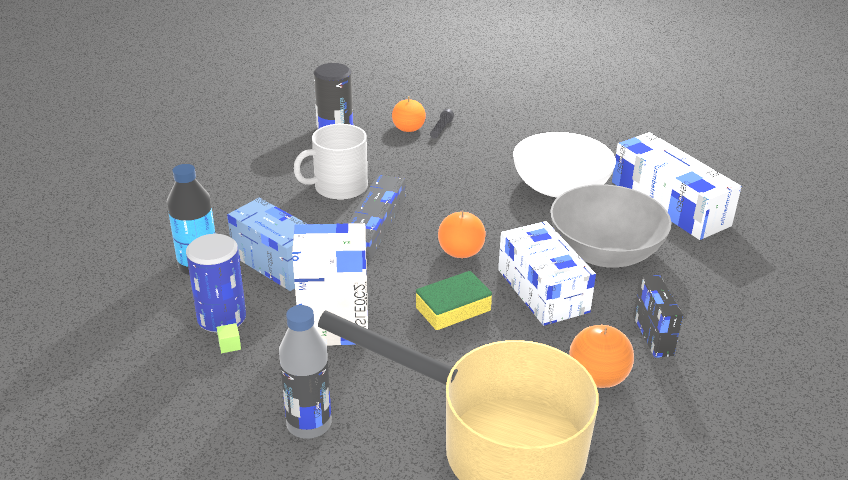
between the bottle @ (305, 375) and the box @ (265, 239) which is further from camera

The box is farther.

between the spot at pixel (475, 93) and the spot at pixel (572, 377) which is further from camera

The spot at pixel (475, 93) is farther.

between the spot at pixel (510, 390) and the spot at pixel (576, 441) which is further from camera

The spot at pixel (510, 390) is farther.

between the spot at pixel (574, 447) and the block @ (228, 338) which is further from camera

The block @ (228, 338) is farther.

